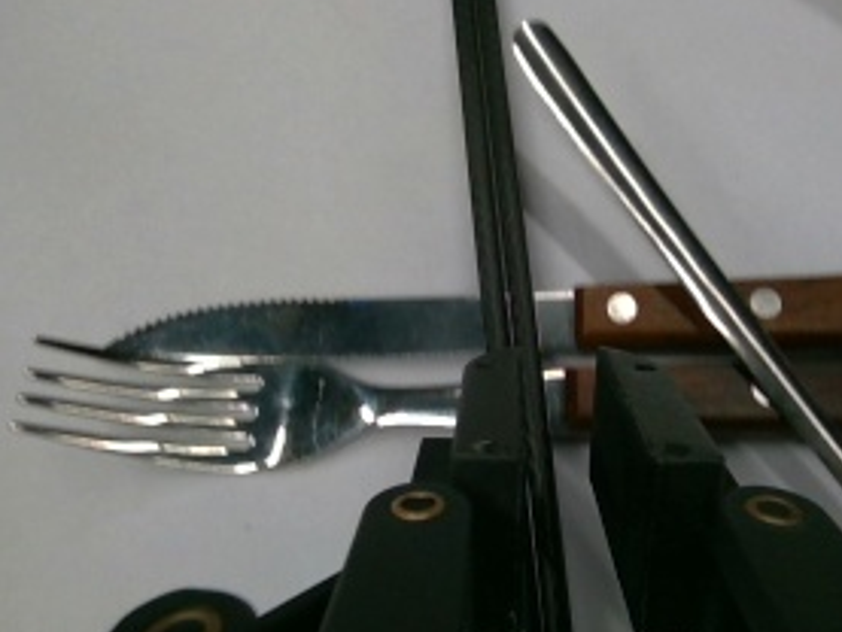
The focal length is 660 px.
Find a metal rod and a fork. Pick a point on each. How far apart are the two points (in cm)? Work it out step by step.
Metal rod: at (542, 56), depth ≈ 17.1 cm
Fork: at (208, 414), depth ≈ 13.8 cm
Gap in the image plane ≈ 11.6 cm
Depth gap = 17.1 − 13.8 = 3.3 cm
Straight-line distance = √(gap in the image plane² + depth gap²) = √(11.6² + 3.3²) = 12.1 cm
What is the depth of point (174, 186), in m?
0.17
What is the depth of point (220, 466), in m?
0.13
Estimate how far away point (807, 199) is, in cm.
14.7
